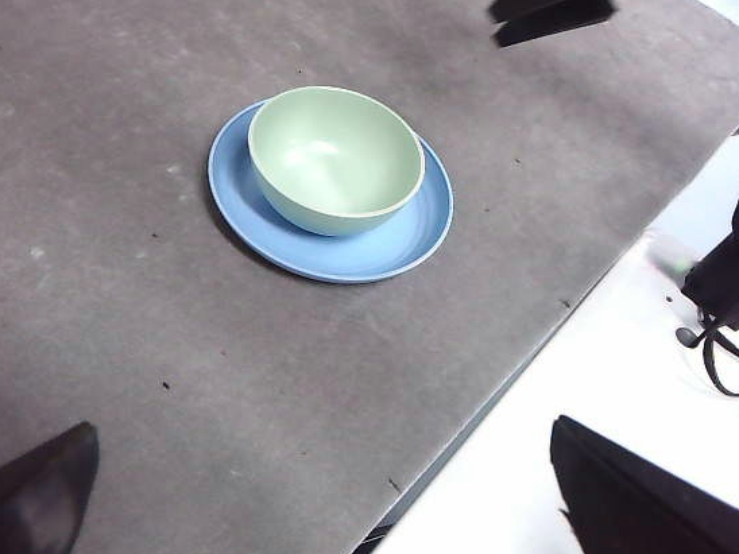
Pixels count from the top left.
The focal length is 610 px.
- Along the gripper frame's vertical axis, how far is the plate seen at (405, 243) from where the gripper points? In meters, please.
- down by 0.066 m
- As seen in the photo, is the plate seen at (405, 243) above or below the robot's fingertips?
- above
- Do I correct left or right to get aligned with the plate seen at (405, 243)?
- right
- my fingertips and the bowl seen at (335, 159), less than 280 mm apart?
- nope
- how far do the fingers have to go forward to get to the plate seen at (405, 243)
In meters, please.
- 0.367 m
